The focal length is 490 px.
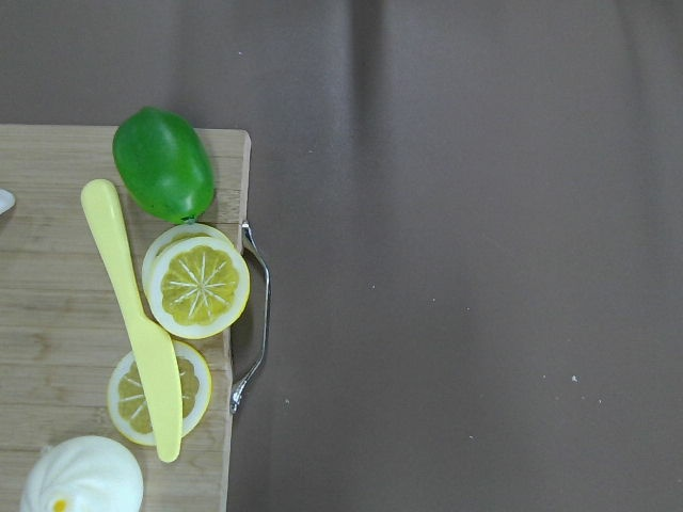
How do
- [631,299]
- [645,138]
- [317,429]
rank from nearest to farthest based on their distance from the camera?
[317,429]
[631,299]
[645,138]

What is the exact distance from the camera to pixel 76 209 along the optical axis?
1.014ft

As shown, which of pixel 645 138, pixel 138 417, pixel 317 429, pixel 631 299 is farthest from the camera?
pixel 645 138

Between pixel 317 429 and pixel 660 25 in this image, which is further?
pixel 660 25

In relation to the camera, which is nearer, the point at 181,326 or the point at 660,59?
the point at 181,326

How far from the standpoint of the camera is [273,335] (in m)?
0.31

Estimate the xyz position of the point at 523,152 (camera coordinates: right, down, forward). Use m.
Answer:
(0.125, -0.071, 0.341)

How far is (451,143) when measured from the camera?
1.121 ft

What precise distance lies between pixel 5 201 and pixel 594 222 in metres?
0.38

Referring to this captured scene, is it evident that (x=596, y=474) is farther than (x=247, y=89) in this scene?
No

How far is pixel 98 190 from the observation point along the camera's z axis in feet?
1.00

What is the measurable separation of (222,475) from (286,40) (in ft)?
0.96

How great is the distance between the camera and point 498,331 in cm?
31.3

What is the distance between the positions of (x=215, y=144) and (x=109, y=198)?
0.240ft

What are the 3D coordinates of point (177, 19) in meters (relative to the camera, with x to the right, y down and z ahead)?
(-0.121, -0.172, 0.361)

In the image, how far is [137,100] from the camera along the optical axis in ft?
1.13

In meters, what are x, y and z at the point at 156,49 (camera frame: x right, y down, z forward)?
(-0.134, -0.148, 0.355)

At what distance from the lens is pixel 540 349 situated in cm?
31.1

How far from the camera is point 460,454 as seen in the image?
0.30 meters

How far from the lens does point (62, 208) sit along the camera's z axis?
0.31 meters

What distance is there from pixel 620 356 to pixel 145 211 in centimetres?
31.2

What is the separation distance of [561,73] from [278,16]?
8.28 inches

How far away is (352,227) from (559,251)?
137 millimetres
